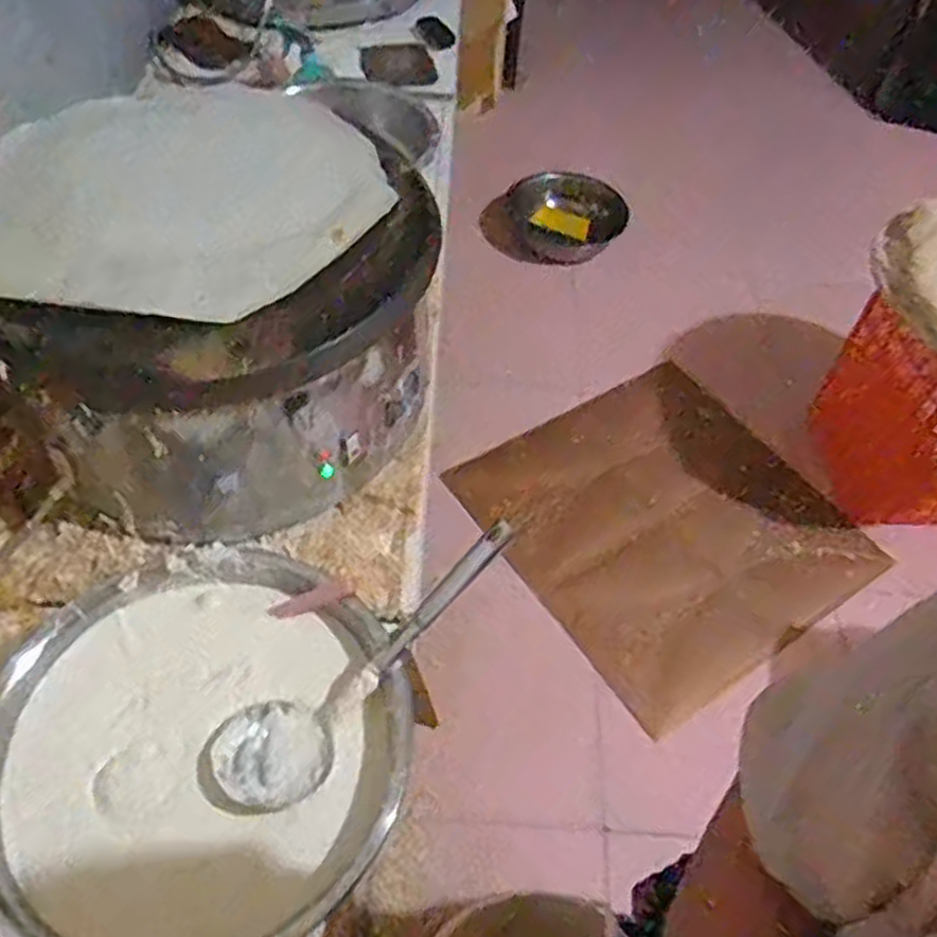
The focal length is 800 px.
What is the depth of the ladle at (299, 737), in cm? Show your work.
Edge pixels: (199, 761), (514, 532)
Real size ≈ 37.5 cm
Size in pixels = √((514 − 199)² + (761 − 532)²) = 389 px
Distance from the camera = focal length × real size / size in pixels = 800 × 37.5 / 389 = 77.1 cm
